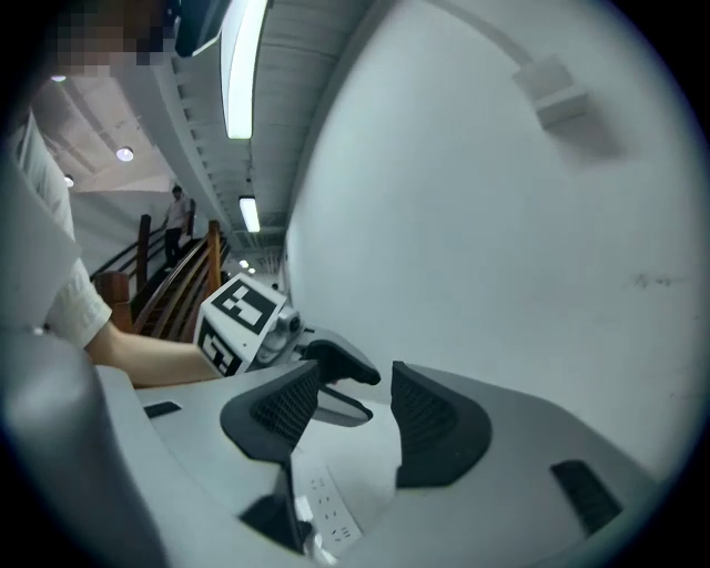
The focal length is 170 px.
> Give me the depth of the spot at pixel (419, 171). In cm, please.
Roughly 34.1 centimetres.
> When you look at this picture and think about how far things are from the camera, which would you say is nearer, the spot at pixel (328, 346) or the spot at pixel (482, 210)?
Should be the spot at pixel (328, 346).
> What depth does the camera see the spot at pixel (480, 235) at? In cm, please.
Maybe 25.0 centimetres.
